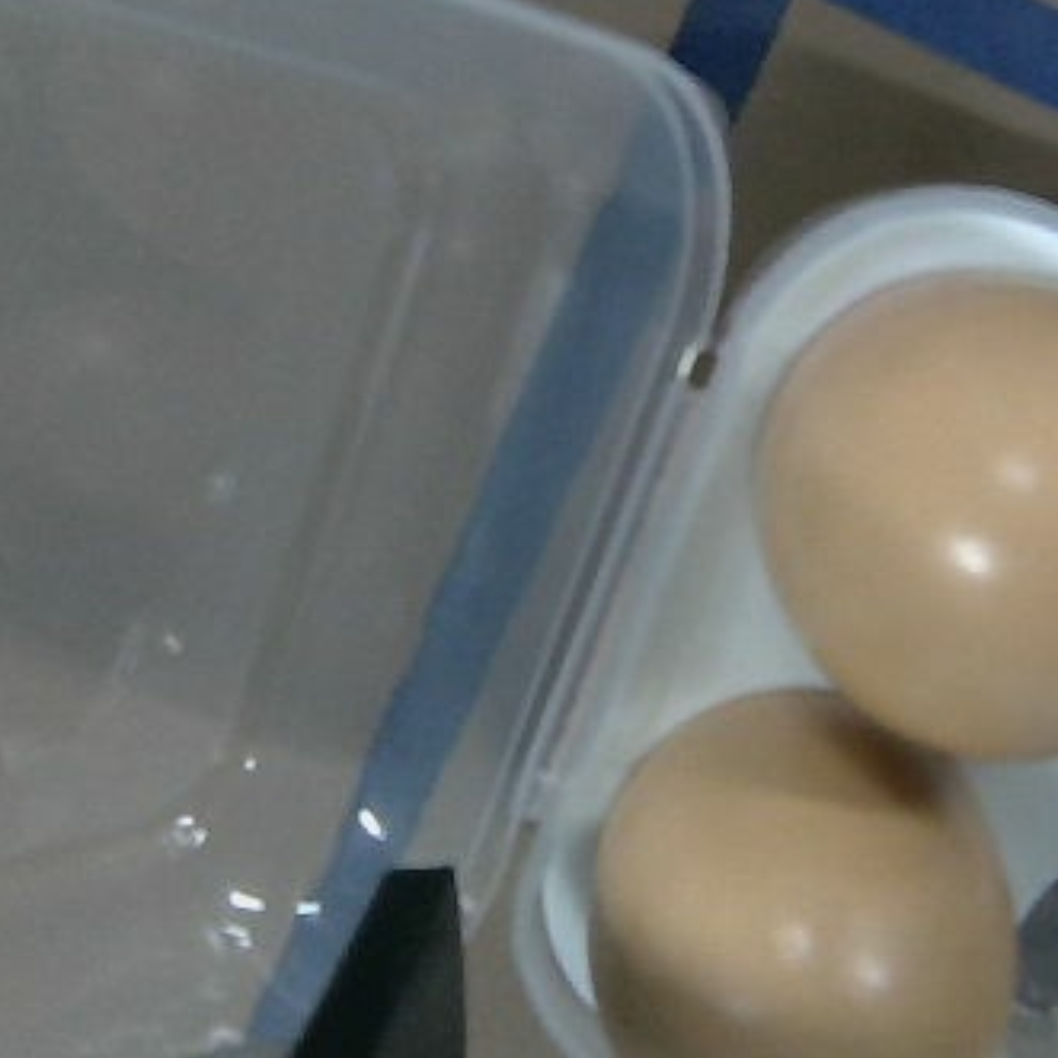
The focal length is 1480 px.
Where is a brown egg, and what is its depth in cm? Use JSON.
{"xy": [803, 909], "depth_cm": 12.7}
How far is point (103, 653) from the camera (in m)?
0.176
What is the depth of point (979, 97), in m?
0.164
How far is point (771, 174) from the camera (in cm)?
16.5
